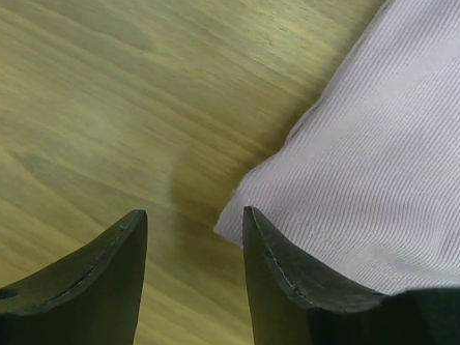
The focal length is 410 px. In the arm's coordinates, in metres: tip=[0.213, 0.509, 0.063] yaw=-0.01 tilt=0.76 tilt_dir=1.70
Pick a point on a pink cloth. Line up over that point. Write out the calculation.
Pink cloth: at (403, 181)
Spot straight below the gripper: (205, 202)
Offset right in the picture ≈ 0.081 m
Offset up in the picture ≈ 0.010 m
Picture right, in the arm's axes = (cos(yaw), sin(yaw)) = (cos(-0.01), sin(-0.01)) = (1.000, -0.010)
Picture up, in the arm's axes = (-sin(yaw), cos(yaw)) = (0.010, 1.000)
Move = offset right × picture right + offset up × picture up = 0.081 × (1.000, -0.010) + 0.010 × (0.010, 1.000) = (0.081, 0.009) m
Goal = tip + move = (0.213, 0.509) + (0.081, 0.009) = (0.294, 0.518) m
Distance to move = √(0.081² + 0.009²) = 0.081 m
Lined up to begin with (within 0.02 m)? 0.081 ≥ 0.02, so no
